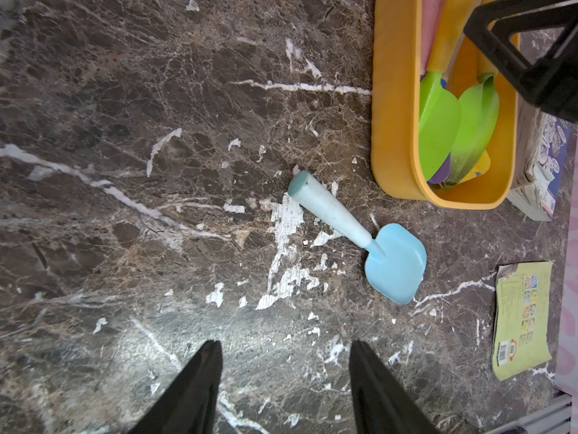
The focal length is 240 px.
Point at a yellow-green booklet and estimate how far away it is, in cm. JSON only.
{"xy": [521, 348], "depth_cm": 42.0}
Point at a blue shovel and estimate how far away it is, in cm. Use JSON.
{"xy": [395, 262], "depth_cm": 27.0}
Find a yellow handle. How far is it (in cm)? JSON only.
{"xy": [451, 18], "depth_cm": 22.8}
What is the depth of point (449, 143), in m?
0.244
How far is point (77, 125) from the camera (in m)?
0.162
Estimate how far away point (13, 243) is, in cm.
15.0
